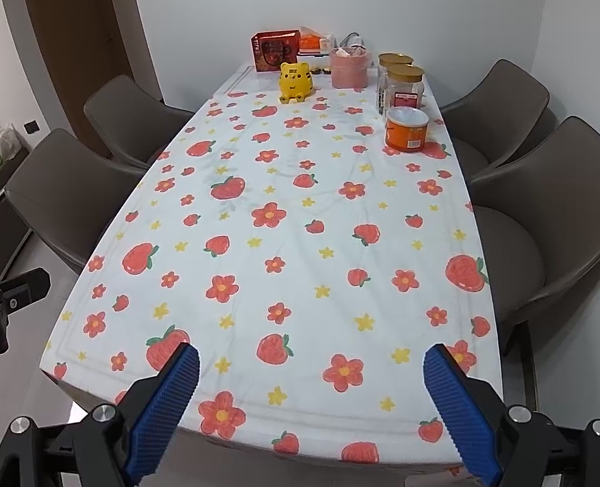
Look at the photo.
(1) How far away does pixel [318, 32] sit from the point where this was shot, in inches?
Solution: 42.0in.
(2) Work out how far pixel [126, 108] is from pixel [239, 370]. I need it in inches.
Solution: 49.7in.
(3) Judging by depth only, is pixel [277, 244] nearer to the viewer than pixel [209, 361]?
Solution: No.
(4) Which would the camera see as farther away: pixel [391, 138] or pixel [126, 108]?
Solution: Pixel [126, 108].
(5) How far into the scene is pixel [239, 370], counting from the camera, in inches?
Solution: 16.3in.
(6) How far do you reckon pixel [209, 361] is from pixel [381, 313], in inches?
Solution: 10.2in.
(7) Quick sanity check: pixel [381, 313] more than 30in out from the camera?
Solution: No.
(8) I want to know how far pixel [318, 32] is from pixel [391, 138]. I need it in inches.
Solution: 27.1in.
